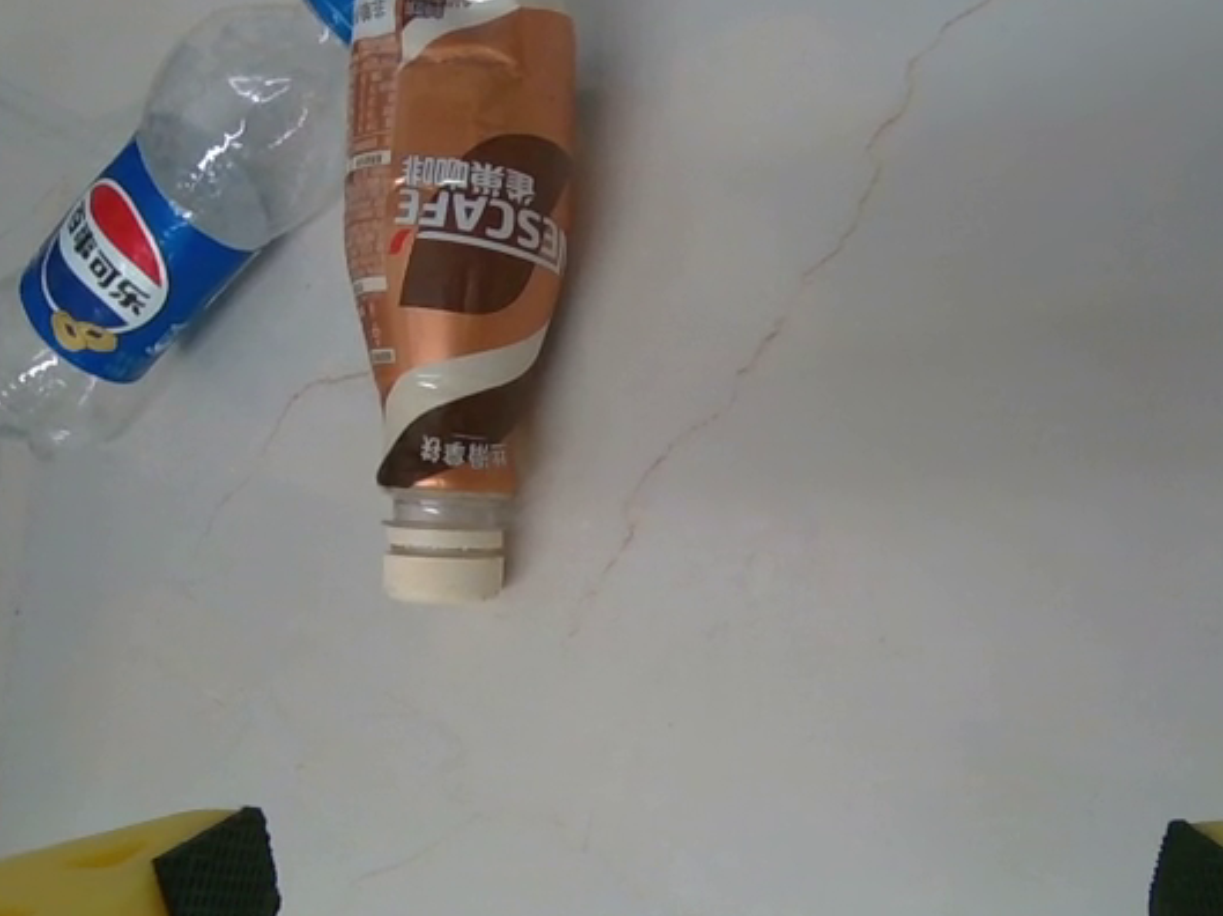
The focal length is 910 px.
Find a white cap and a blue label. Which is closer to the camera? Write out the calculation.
White cap: at (435, 563), depth ≈ 23.7 cm
Blue label: at (128, 269), depth ≈ 30.4 cm
Comparison: 23.7 < 30.4
Closer to the camera: white cap
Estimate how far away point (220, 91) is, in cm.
29.5
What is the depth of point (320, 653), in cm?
29.7
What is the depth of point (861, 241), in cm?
22.0
